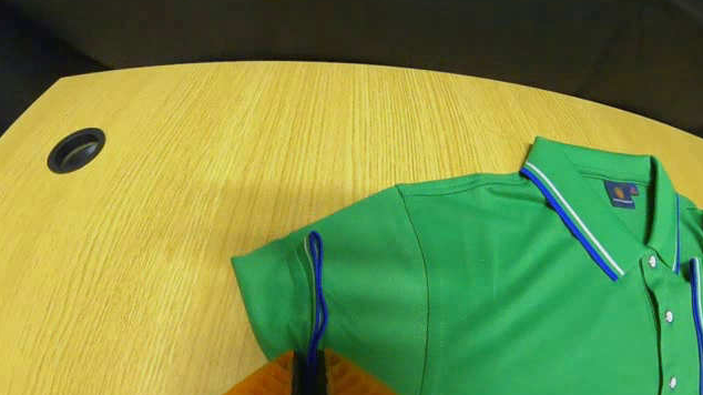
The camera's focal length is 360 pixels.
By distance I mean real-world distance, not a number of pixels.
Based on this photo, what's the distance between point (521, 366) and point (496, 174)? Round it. 5 inches
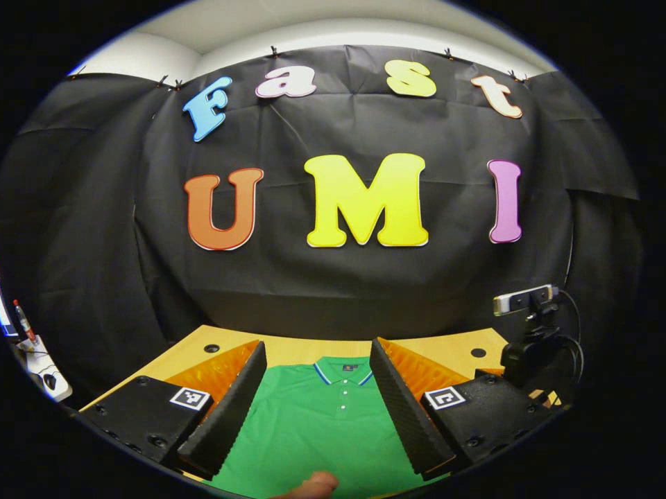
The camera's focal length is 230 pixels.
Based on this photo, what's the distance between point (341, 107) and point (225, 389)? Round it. 32 inches
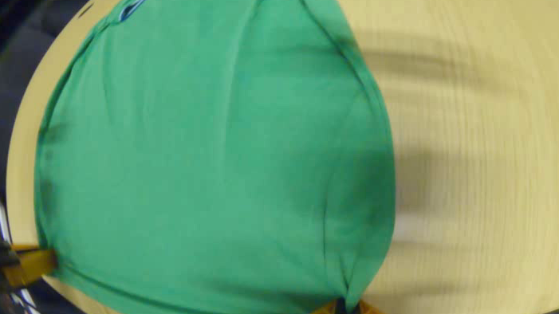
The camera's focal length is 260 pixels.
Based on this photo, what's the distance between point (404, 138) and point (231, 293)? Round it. 6 inches
